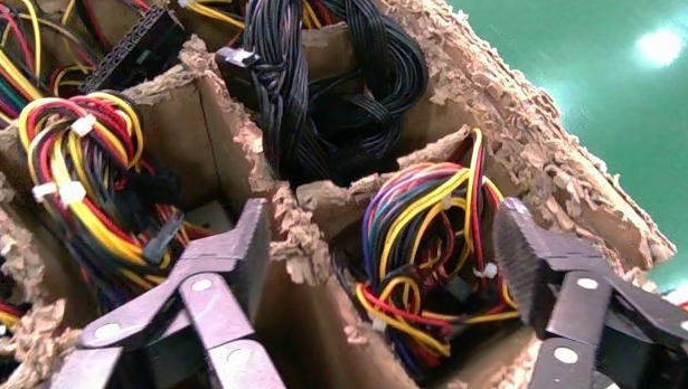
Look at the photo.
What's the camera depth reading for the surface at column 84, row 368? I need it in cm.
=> 8.5 cm
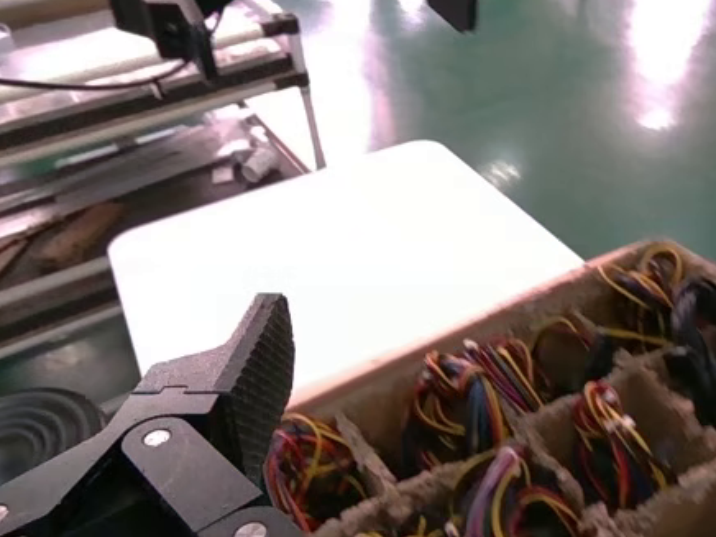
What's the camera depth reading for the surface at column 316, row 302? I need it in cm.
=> 96.0 cm
